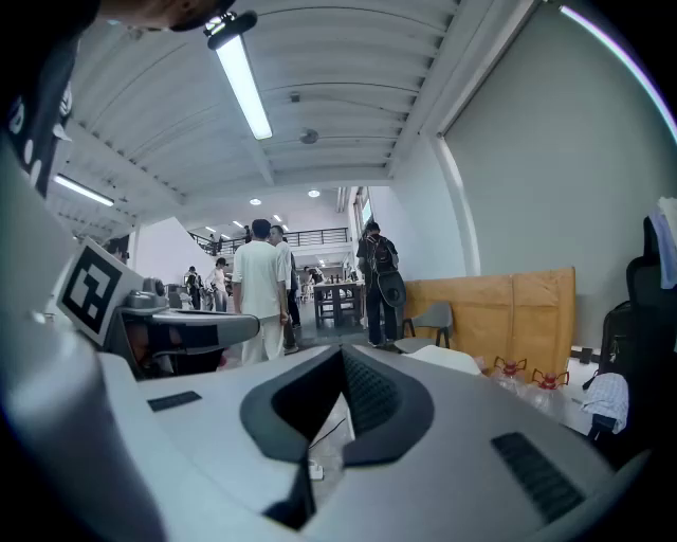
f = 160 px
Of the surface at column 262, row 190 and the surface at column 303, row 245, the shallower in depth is the surface at column 262, row 190.
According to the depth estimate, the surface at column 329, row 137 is 1.70m from the camera.
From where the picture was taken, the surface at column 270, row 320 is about 1.32m away.
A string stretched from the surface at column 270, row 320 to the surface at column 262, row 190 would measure 2.03m.
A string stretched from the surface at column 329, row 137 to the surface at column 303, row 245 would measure 3.27m.
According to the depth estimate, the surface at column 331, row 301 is 2.85m from the camera.
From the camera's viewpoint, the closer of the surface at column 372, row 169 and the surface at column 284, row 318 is the surface at column 284, row 318.
